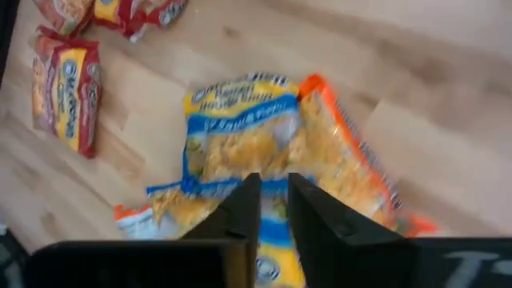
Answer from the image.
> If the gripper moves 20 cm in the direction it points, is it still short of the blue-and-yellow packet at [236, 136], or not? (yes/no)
No
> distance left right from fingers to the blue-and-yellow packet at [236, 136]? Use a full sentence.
The lateral move that lines the hand up with the blue-and-yellow packet at [236, 136] is 26 mm left.
